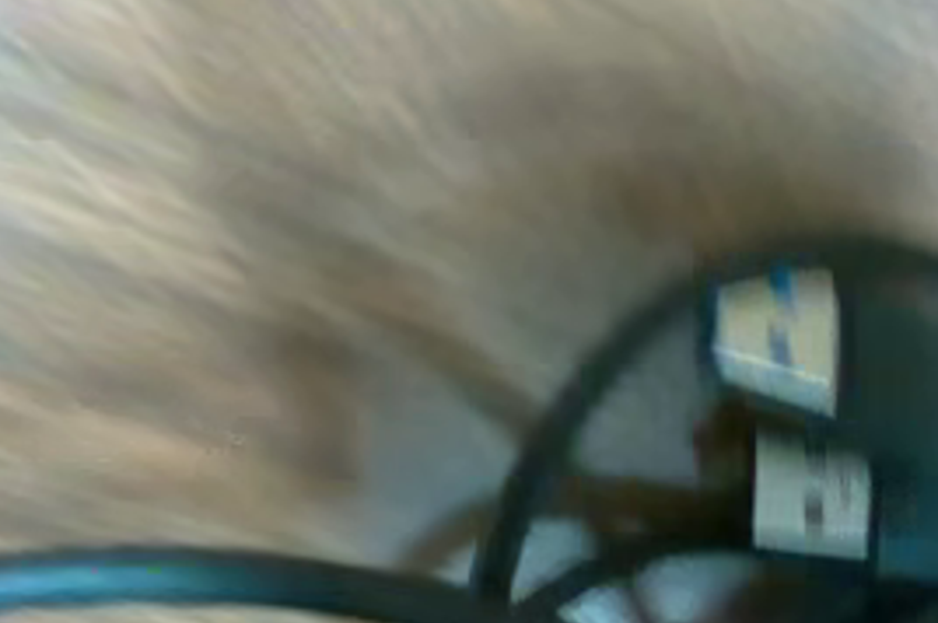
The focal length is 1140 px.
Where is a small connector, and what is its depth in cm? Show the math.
Pixel: (775, 316)
Opposite edges: (775, 271), (775, 400)
Size in the image = 400 - 271 = 129 px
True size ≈ 1.4 cm
Depth = focal length * true size / size in the image = 1140 * 1.4 / 129 = 12.4 cm
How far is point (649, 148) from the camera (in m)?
0.107
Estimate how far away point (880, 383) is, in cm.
12.4
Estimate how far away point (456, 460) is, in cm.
11.0
